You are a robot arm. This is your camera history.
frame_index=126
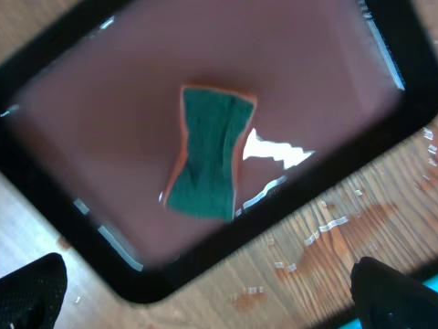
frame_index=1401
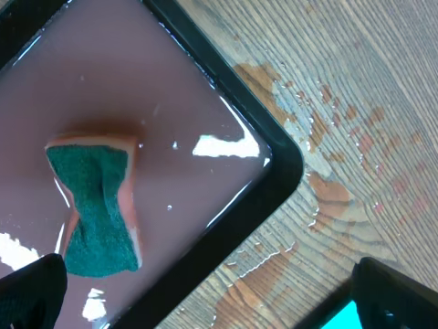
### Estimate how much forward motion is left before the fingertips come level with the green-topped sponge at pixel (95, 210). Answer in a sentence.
The approach-axis offset between the TCP and the green-topped sponge at pixel (95, 210) is 3.3 inches.

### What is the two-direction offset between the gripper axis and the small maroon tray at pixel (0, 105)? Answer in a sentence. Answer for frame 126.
The lateral and vertical move bringing the gripper in line with the small maroon tray at pixel (0, 105) is 5.6 inches to the left and 0.8 inches up.

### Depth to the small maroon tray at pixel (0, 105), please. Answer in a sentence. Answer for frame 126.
Judging by eye, the small maroon tray at pixel (0, 105) is 7.8 inches from the camera.

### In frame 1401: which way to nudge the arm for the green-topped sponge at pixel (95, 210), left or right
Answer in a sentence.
With respect to the fingers, the green-topped sponge at pixel (95, 210) is located on the left.

